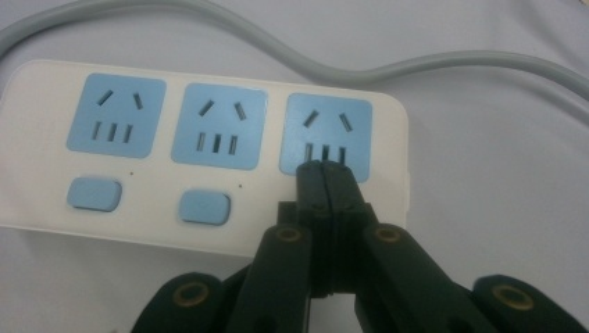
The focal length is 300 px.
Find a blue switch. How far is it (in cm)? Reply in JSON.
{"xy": [203, 207], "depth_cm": 11.1}
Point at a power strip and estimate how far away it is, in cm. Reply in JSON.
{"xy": [210, 154], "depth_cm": 11.7}
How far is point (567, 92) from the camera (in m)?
0.159
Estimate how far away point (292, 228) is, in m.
0.075
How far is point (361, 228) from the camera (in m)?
0.077
